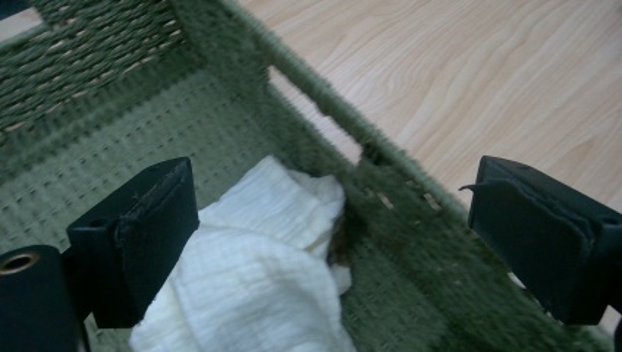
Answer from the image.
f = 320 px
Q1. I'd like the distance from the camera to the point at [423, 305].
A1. approx. 0.222 m

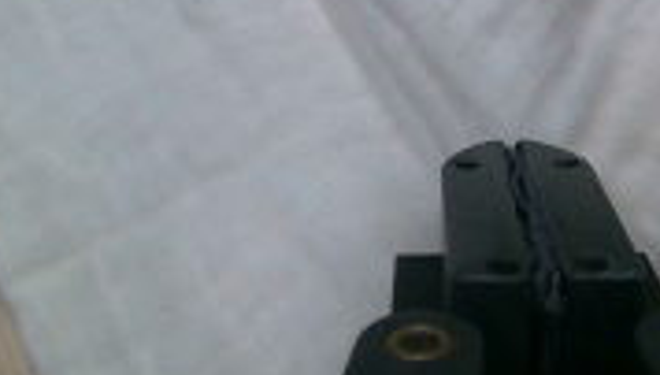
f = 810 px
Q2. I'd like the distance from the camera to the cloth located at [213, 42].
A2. approx. 0.129 m

